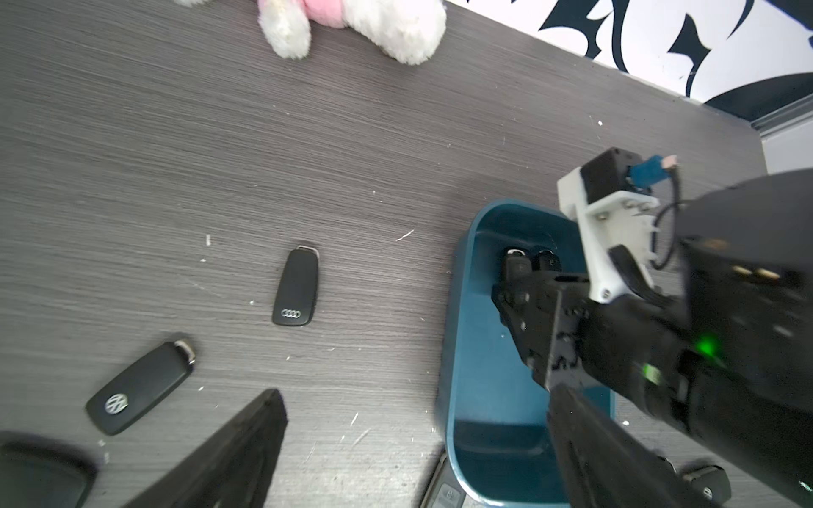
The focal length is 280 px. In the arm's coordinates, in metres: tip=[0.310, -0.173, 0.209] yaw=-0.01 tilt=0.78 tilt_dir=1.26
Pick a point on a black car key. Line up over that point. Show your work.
Black car key: at (153, 376)
Spot straight below the gripper: (355, 355)
Offset right in the picture ≈ -0.155 m
Offset up in the picture ≈ -0.011 m
Picture right, in the arm's axes = (cos(yaw), sin(yaw)) = (cos(-0.01), sin(-0.01)) = (1.000, -0.010)
Picture up, in the arm's axes = (-sin(yaw), cos(yaw)) = (0.010, 1.000)
Move = offset right * picture right + offset up * picture up = -0.155 * (1.000, -0.010) + (-0.011) * (0.010, 1.000) = (-0.155, -0.009) m
New position = tip + move = (0.310, -0.173) + (-0.155, -0.009) = (0.155, -0.182) m
Length of the move = sqrt((-0.155)^2 + (-0.009)^2) = 0.155 m
Lined up before the move (within 0.02 m)? 0.155 >= 0.02, so no
